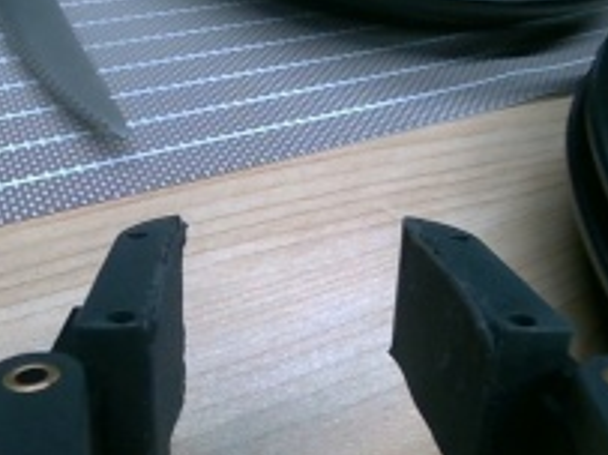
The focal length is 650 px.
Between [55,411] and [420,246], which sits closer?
[55,411]

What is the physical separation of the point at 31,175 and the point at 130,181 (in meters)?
0.024

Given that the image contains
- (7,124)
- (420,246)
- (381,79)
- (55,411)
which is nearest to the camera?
(55,411)

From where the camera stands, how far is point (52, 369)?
0.065m

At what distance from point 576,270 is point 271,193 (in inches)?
3.05

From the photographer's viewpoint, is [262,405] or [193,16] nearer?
[262,405]

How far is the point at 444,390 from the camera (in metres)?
0.085

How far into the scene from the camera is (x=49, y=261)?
0.136 metres

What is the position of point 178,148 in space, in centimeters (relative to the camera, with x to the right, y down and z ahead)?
(-3.3, -2.1, 16.8)

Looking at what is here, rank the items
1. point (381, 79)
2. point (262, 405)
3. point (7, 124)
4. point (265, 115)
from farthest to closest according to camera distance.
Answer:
point (381, 79)
point (265, 115)
point (7, 124)
point (262, 405)

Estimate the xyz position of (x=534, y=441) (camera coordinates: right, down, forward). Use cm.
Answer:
(2.6, 2.4, 7.6)

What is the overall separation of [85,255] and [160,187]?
0.028 m

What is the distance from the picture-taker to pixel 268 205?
161 millimetres

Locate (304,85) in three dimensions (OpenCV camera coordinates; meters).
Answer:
(-0.001, -0.043, 0.197)

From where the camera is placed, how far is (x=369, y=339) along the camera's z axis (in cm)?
14.1

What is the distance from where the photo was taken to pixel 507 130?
20.1 centimetres

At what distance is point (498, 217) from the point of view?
6.88 inches

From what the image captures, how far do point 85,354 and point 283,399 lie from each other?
0.064 m

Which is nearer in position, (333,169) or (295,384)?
(295,384)

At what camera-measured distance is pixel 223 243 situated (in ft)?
0.490

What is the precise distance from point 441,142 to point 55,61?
0.367 ft

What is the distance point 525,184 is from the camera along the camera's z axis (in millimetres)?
186
